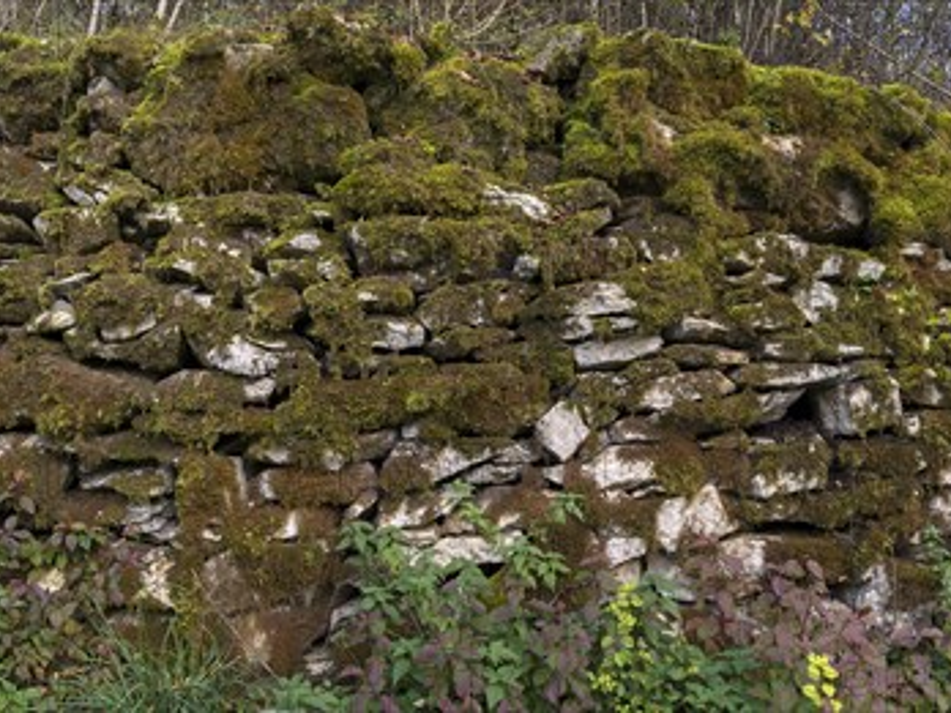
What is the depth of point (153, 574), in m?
3.271
